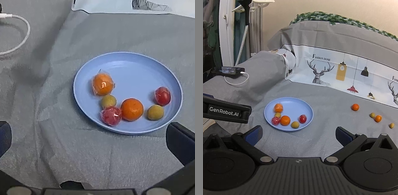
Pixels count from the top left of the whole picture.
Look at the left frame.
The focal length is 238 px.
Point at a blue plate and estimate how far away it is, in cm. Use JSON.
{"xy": [140, 63], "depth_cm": 48.3}
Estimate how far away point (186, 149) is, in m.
0.11
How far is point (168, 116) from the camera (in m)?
0.39
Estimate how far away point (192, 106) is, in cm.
41.3
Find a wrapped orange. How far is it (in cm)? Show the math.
Pixel: (103, 83)
Edge pixels: (103, 72), (103, 96)
Apparent size = 96 - 72 = 24 px
True size ≈ 4.2 cm
Distance = focal length · true size / apparent size = 238 · 4.2 / 24 = 41.6 cm
